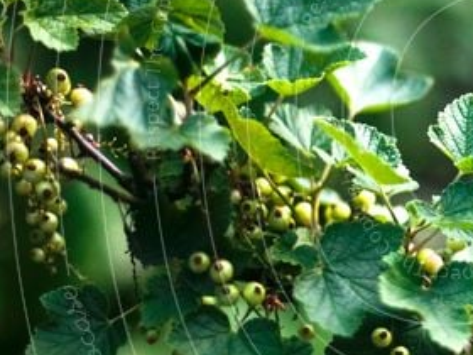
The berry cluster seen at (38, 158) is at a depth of 0.908 m.
